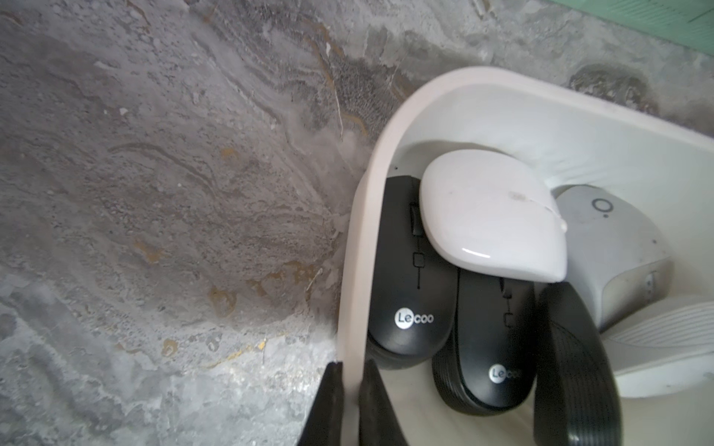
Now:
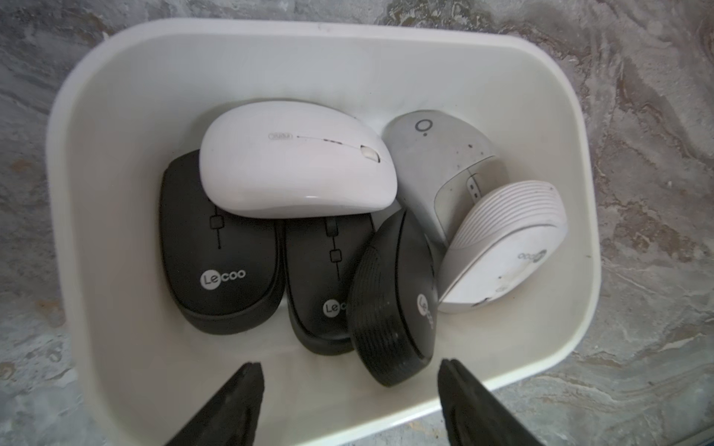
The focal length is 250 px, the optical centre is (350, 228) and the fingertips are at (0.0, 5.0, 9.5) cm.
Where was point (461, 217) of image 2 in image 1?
[629, 310]
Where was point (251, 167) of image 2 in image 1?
[484, 221]
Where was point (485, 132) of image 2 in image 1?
[660, 227]
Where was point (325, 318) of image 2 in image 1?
[487, 381]
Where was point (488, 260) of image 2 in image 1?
[668, 368]
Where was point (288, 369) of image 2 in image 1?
[422, 417]
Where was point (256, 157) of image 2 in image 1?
[489, 212]
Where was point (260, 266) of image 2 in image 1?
[446, 314]
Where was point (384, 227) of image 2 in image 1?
[552, 300]
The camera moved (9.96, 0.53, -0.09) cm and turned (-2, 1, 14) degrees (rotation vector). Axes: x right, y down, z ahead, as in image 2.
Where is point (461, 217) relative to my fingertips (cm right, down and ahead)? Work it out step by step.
Match in image 1: (629, 310)
Lens distortion: small
Corrected for the turn = (629, 310) rotated by (2, -1, -14) degrees = (628, 232)
Shift in x = 628 - 461 = 167 px
Pixels from centre = 628 - 350 = 278 px
Depth = (focal length * move right - pixels from centre * move ahead) / shift = (250 * 9.96 - 278 * (-0.09)) / 167 = (2490 - (-25.02)) / 167 = 2515.02 / 167 = 15.1 cm
Right of the camera = (x - centre x) * depth / focal length = (461 - 350) * 15.1 / 250 = 6.7 cm
Down from the camera = (y - centre y) * depth / focal length = (217 - 228) * 15.1 / 250 = -0.7 cm
From the fingertips = (right, down, depth) - fingertips = (6.7, -0.7, 15.1) - (0.0, 5.0, 9.5) = (6.7, -5.7, 5.6) cm
If I closed now, would that point be between the fingertips? no
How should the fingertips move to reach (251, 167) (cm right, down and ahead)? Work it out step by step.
Match in image 1: (484, 221)
Lens distortion: small
Corrected for the turn = (484, 221) rotated by (2, -1, -14) degrees = (472, 181)
Shift in x = 472 - 251 = 221 px
Pixels from centre = 472 - 350 = 122 px
Depth = (focal length * move right - pixels from centre * move ahead) / shift = (250 * 9.96 - 122 * (-0.09)) / 221 = (2490 - (-10.98)) / 221 = 2500.98 / 221 = 11.3 cm
Right of the camera ~ -4.5 cm
Down from the camera ~ -2.6 cm
From the fingertips = (right, down, depth) - fingertips = (-4.5, -2.6, 11.3) - (0.0, 5.0, 9.5) = (-4.5, -7.6, 1.8) cm
If I closed now, would that point be between the fingertips? no
